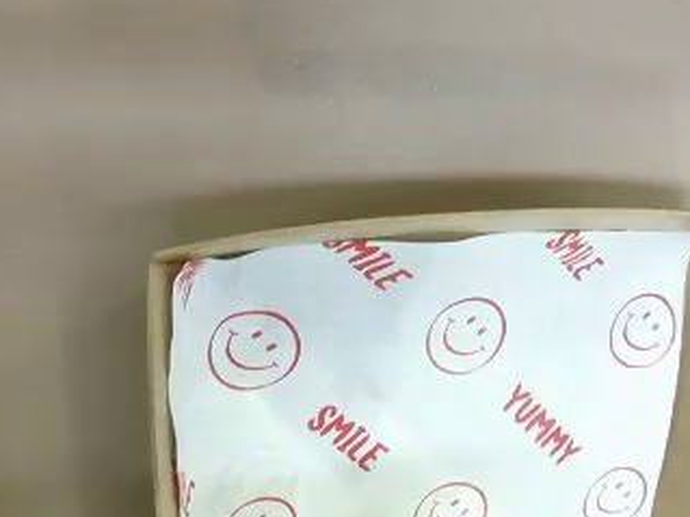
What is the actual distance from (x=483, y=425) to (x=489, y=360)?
1.6 cm

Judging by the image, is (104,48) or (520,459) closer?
(104,48)

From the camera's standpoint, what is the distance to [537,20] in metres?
0.155

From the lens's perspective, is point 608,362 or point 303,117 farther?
point 608,362

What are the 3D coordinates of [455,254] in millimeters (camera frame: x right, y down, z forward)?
(22, -1, 155)

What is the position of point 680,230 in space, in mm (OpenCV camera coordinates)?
(71, -7, 157)

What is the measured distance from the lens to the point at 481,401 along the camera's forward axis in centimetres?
17.2

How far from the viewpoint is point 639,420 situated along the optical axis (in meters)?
0.183

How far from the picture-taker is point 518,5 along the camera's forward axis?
0.153 meters

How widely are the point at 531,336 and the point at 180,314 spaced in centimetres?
7.8

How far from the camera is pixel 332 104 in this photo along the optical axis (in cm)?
15.0

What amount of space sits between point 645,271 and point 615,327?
15 mm

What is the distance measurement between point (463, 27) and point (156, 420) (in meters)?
0.096

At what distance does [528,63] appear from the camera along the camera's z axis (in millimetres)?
156

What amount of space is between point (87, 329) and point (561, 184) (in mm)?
103

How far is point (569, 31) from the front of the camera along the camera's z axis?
156 millimetres

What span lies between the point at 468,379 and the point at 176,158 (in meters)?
0.078

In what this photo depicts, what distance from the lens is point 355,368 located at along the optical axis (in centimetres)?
15.9

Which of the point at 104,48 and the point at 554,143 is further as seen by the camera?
the point at 554,143

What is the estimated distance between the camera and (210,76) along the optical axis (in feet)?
0.472

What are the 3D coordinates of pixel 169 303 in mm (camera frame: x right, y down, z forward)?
(-30, 8, 134)
